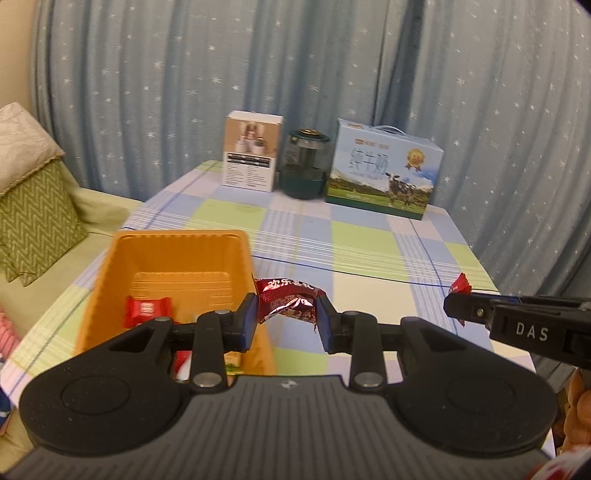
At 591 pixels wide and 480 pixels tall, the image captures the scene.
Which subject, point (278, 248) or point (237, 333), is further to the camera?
point (278, 248)

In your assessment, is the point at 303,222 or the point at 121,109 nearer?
the point at 303,222

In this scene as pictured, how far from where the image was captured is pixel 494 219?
2.939ft

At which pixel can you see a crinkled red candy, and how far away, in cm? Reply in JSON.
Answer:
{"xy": [286, 301], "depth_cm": 15.4}

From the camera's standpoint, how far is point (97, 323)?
25.2cm

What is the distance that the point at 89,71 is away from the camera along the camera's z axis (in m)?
0.749

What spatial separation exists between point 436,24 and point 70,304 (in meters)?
1.079

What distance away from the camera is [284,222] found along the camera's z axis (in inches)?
23.41

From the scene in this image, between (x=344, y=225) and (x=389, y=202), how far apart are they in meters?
0.164

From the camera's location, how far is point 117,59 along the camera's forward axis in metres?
0.762

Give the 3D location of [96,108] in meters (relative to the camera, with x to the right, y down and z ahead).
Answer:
(-0.790, -0.515, 0.839)

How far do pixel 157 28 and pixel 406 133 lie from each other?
0.899 meters

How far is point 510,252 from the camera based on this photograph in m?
0.945

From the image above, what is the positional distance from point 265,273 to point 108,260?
0.250m

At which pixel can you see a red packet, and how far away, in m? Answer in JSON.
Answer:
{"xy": [147, 310], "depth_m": 0.315}

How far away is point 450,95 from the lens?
0.674m

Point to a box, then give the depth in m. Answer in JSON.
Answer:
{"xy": [253, 151], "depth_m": 0.658}

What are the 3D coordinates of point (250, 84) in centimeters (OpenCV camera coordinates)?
(-11.9, -47.1, 77.4)

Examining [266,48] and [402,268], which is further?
[266,48]

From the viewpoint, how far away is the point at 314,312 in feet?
0.485
